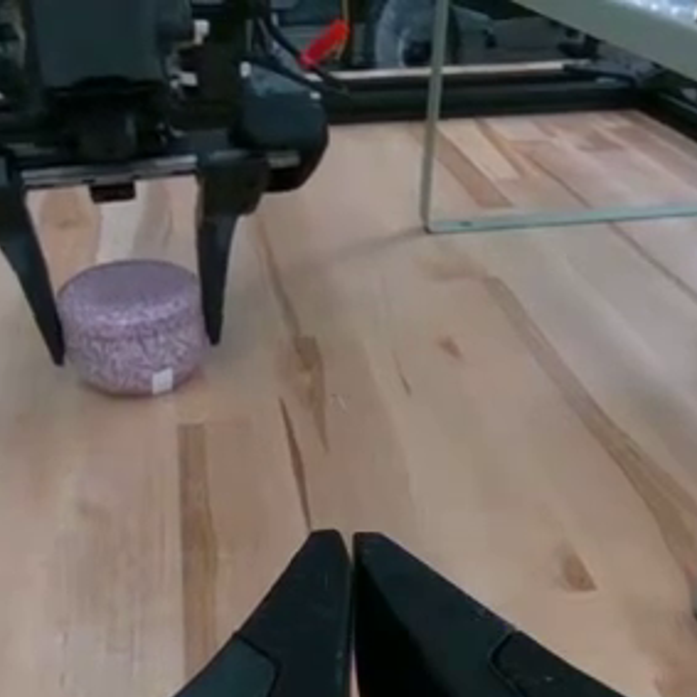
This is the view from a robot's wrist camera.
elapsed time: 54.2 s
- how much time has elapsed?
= 54.2 s
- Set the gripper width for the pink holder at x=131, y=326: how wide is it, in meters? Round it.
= 0.06
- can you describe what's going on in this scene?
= a black robot gripper on the left has its two fingers on either side of a round pinkish-purple patterned container sitting on a wooden tabletop. another pair of dark gripper fingers pokes in from the bottom edge. in the back there's a clear panel with a pale greenish edge, plus some dark framing, cables and a bit of red.
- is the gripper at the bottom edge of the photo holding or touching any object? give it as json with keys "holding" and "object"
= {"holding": false, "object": null}
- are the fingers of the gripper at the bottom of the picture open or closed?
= closed
